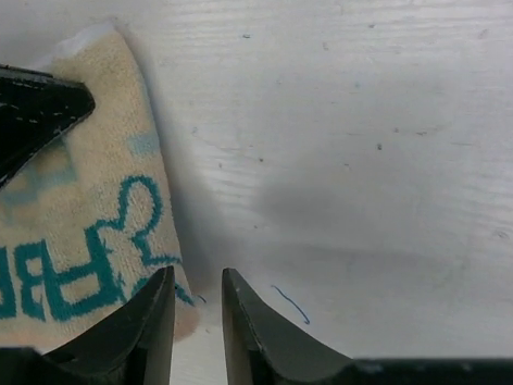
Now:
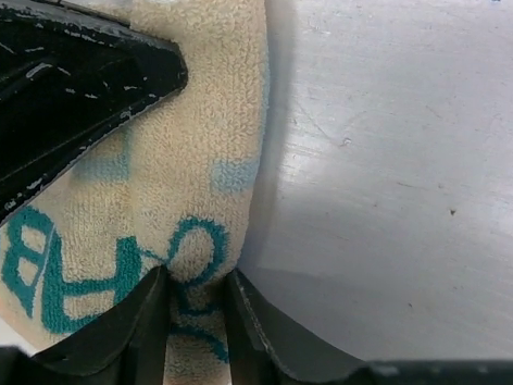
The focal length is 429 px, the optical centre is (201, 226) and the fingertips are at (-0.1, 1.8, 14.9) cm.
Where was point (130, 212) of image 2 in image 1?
[86, 204]
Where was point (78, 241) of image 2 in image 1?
[57, 236]
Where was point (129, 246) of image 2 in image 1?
[93, 233]
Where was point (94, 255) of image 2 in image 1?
[71, 244]
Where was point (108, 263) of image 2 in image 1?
[82, 248]
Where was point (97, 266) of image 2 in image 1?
[76, 253]
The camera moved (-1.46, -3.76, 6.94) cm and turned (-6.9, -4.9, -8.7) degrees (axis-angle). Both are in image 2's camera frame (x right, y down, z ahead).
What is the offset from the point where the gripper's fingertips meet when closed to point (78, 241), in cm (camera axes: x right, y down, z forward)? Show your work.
In image 1: (57, 236)
Lens distortion: small
With the camera's turn undone = (57, 236) rotated by (6.9, 4.9, 8.7) degrees = (100, 166)
Parallax in y = 166 − 241 = -75 px
Pixels from centre = 166 − 226 = -60 px
Depth = (focal length × move down − pixels from centre × move ahead) ÷ parallax = (429 × (-3.76) − (-60) × 6.94) ÷ (-75) = (-1613.04 − (-416.4)) ÷ (-75) = -1196.64 ÷ (-75) = 16.0 cm
Right of the camera = (x − centre x) × depth ÷ focal length = (78 − 201) × 16.0 ÷ 429 = -4.6 cm
Down from the camera = (y − centre y) × depth ÷ focal length = (241 − 226) × 16.0 ÷ 429 = 0.6 cm
Offset = (right, down, depth) − fingertips = (-4.6, 0.6, 16.0) − (-0.1, 1.8, 14.9) = (-4.5, -1.2, 1.1) cm
Between the fingers? no
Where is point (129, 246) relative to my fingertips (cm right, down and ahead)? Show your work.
In image 1: (93, 233)
Lens distortion: small
With the camera's turn undone = (93, 233) rotated by (6.9, 4.9, 8.7) degrees = (135, 168)
Parallax in y = 168 − 246 = -78 px
Pixels from centre = 168 − 226 = -58 px
Depth = (focal length × move down − pixels from centre × move ahead) ÷ parallax = (429 × (-3.76) − (-58) × 6.94) ÷ (-78) = (-1613.04 − (-402.52)) ÷ (-78) = -1210.52 ÷ (-78) = 15.5 cm
Right of the camera = (x − centre x) × depth ÷ focal length = (129 − 201) × 15.5 ÷ 429 = -2.6 cm
Down from the camera = (y − centre y) × depth ÷ focal length = (246 − 226) × 15.5 ÷ 429 = 0.7 cm
Offset = (right, down, depth) − fingertips = (-2.6, 0.7, 15.5) − (-0.1, 1.8, 14.9) = (-2.5, -1.1, 0.6) cm
Between the fingers? maybe
